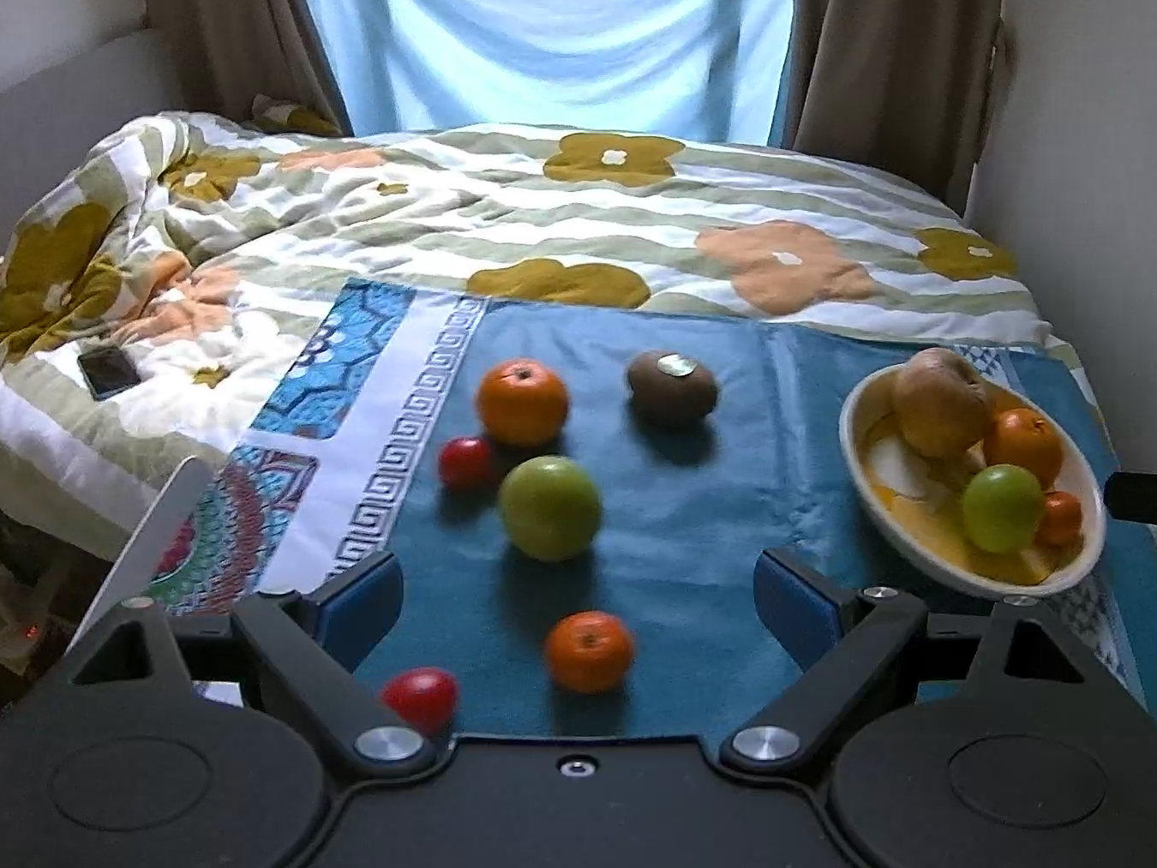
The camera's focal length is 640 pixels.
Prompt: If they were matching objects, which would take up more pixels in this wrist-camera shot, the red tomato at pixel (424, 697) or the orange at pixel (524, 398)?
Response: the red tomato

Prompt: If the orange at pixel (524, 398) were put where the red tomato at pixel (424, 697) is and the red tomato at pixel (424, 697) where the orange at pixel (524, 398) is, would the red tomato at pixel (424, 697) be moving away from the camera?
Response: yes

